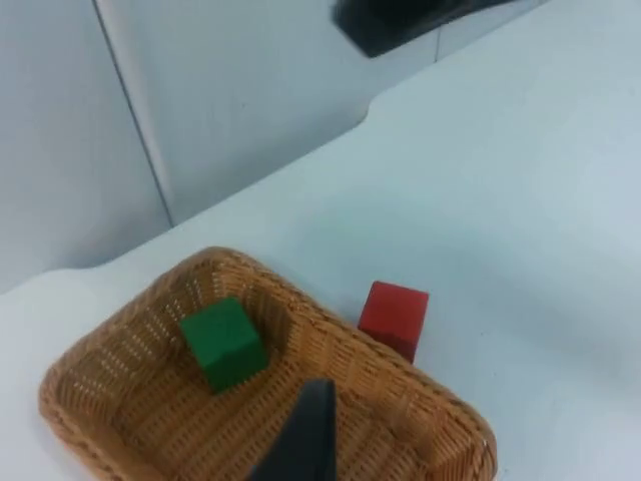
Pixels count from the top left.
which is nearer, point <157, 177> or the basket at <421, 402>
basket at <421, 402>
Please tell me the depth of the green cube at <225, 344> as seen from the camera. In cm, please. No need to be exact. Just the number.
47
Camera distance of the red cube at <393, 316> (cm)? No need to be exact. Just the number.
50
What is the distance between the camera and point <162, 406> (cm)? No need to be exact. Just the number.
49
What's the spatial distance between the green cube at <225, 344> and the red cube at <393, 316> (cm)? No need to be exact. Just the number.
13
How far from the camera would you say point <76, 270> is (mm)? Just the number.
598
